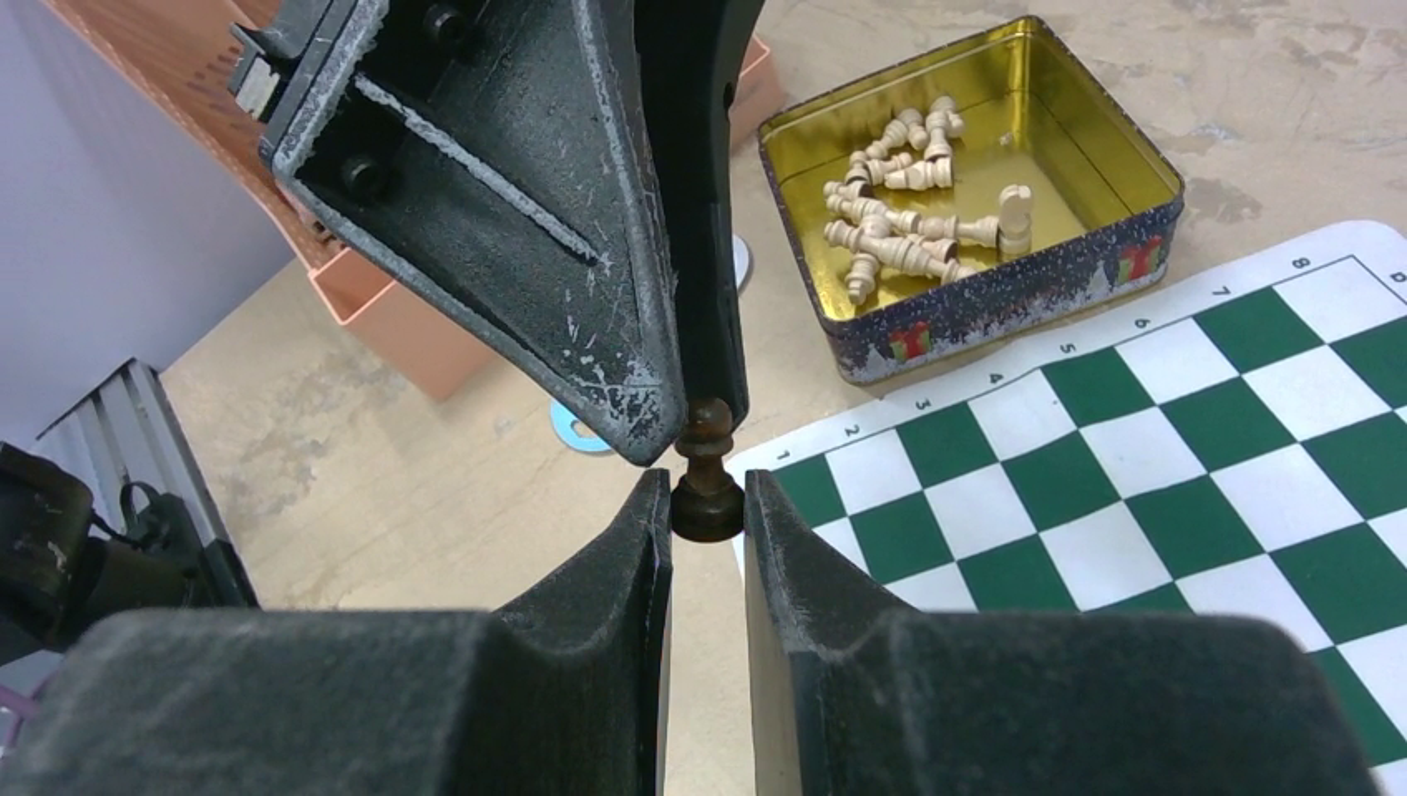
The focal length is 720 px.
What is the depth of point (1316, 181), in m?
0.353
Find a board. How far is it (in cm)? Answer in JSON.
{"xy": [1150, 465], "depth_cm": 30.9}
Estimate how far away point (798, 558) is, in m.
0.095
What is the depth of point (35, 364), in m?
0.586
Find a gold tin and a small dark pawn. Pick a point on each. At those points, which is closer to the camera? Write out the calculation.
Gold tin: at (1052, 140), depth ≈ 41.3 cm
Small dark pawn: at (705, 501), depth ≈ 13.6 cm
Compare the depths: 13.6 < 41.3
Closer to the camera: small dark pawn
